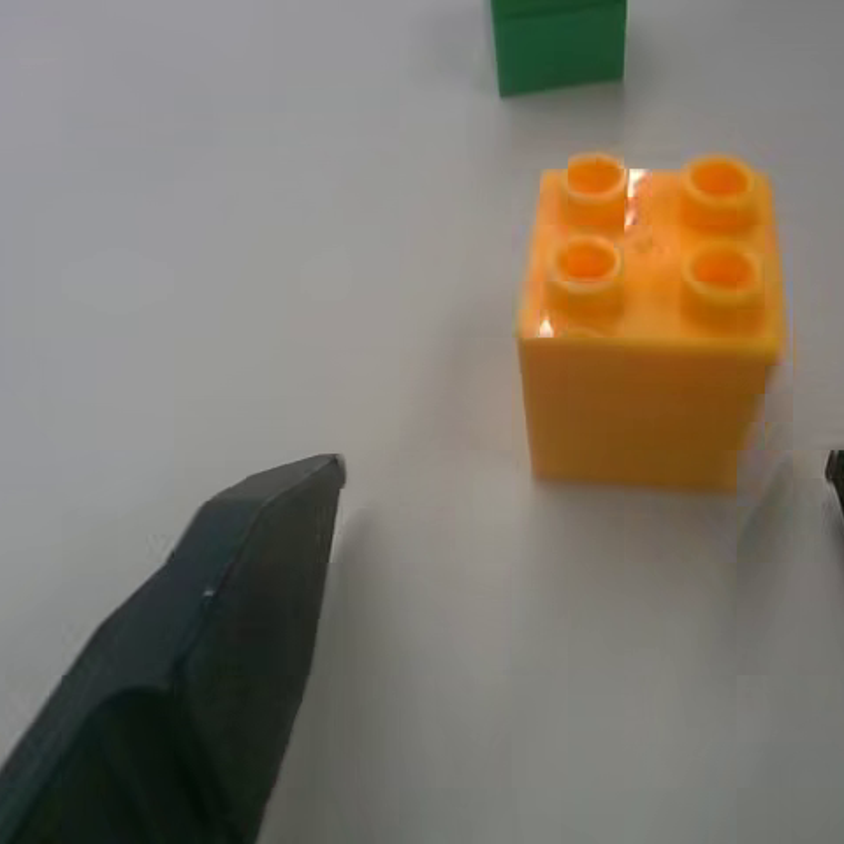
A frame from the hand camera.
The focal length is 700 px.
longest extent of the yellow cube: 4.7 centimetres
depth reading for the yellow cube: 8.3 centimetres
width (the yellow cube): 3.2 centimetres
